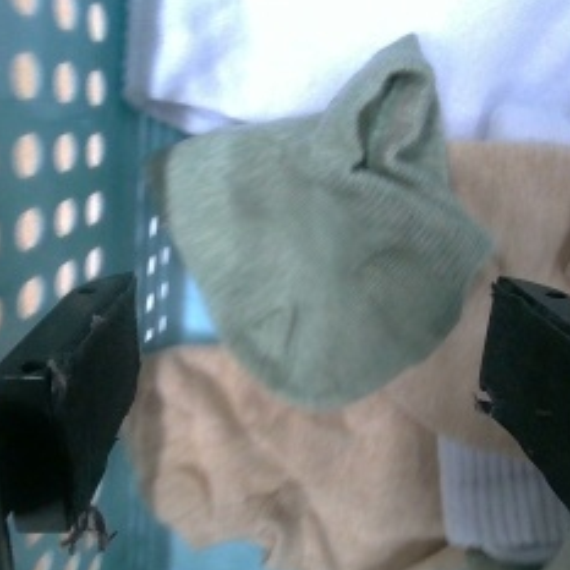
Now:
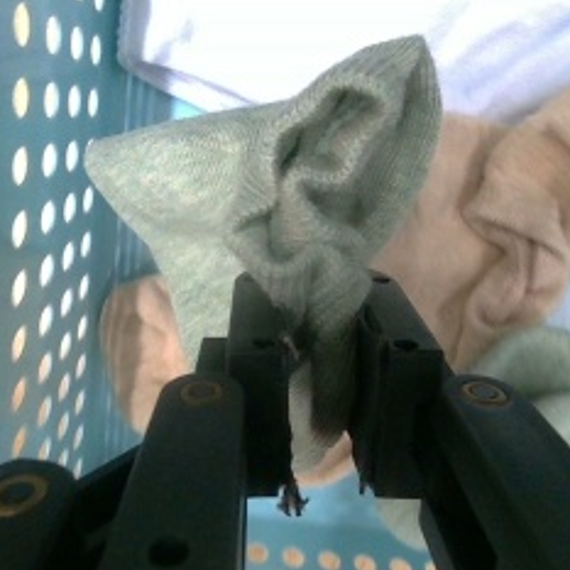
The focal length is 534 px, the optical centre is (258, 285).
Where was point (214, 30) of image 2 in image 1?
[239, 56]
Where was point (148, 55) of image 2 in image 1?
[159, 90]
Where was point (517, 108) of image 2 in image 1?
out of view
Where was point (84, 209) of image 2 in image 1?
[89, 276]
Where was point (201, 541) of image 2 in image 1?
on the gripper
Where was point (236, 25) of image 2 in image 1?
[266, 48]
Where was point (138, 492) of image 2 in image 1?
on the gripper
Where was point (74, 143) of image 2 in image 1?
[69, 202]
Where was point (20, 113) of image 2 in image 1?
out of view
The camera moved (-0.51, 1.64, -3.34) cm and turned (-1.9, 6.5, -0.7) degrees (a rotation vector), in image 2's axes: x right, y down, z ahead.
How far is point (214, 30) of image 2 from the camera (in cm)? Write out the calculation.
In image 1: (239, 56)
Lens distortion: small
With the camera's turn undone = (239, 56) rotated by (1.9, -6.5, 0.7) degrees = (180, 32)
Disparity in x = 180 − 214 = -34 px
Pixels from centre = 180 − 258 = -78 px
Depth = (focal length × move right − pixels from centre × move ahead) ÷ disparity = (534 × (-0.51) − (-78) × (-3.34)) ÷ (-34) = (-272.34 − 260.52) ÷ (-34) = -532.86 ÷ (-34) = 15.7 cm
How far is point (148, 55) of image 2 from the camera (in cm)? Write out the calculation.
In image 1: (159, 90)
Lens distortion: small
With the camera's turn undone = (159, 90) rotated by (1.9, -6.5, 0.7) degrees = (96, 62)
Disparity in x = 96 − 148 = -52 px
Pixels from centre = 96 − 258 = -162 px
Depth = (focal length × move right − pixels from centre × move ahead) ÷ disparity = (534 × (-0.51) − (-162) × (-3.34)) ÷ (-52) = (-272.34 − 541.08) ÷ (-52) = -813.42 ÷ (-52) = 15.6 cm
